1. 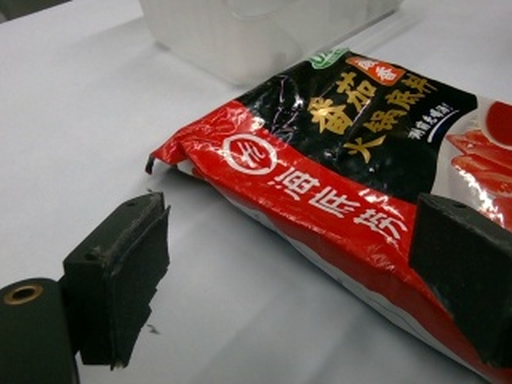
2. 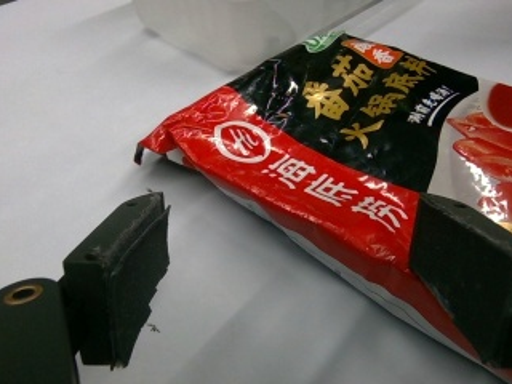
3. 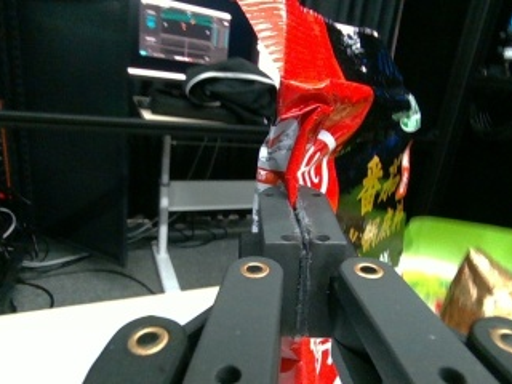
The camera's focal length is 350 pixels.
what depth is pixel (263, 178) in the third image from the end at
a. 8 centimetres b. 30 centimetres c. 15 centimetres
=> c
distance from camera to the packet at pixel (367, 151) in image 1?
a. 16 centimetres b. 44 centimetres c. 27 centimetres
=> a
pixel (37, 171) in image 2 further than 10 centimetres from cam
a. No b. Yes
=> b
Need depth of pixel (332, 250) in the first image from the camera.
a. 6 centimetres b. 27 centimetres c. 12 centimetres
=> c
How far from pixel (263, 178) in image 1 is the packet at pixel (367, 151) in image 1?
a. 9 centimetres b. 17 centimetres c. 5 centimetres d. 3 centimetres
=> c
